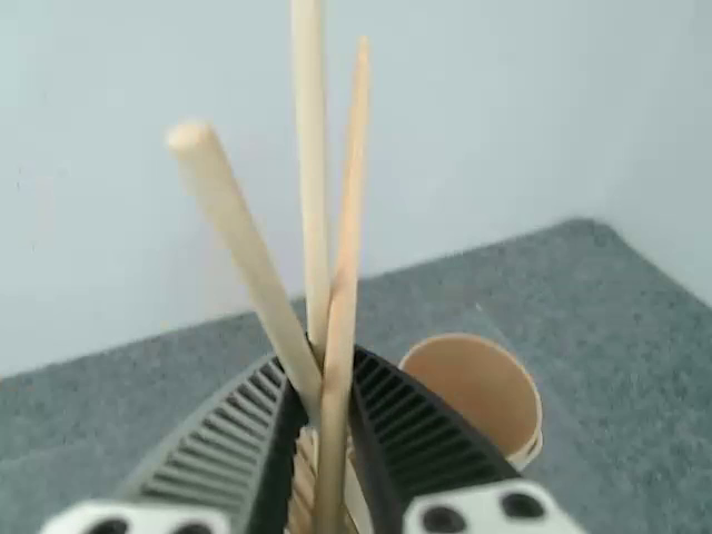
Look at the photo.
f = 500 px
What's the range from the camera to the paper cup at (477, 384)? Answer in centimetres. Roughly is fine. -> About 30 centimetres.
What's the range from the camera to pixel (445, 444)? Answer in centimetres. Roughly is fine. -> About 9 centimetres.
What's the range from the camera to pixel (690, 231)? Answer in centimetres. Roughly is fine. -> About 64 centimetres.
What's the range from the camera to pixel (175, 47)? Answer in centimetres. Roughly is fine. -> About 35 centimetres.
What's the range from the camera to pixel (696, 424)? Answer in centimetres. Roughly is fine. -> About 49 centimetres.
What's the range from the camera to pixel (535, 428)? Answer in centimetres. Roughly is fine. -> About 25 centimetres.
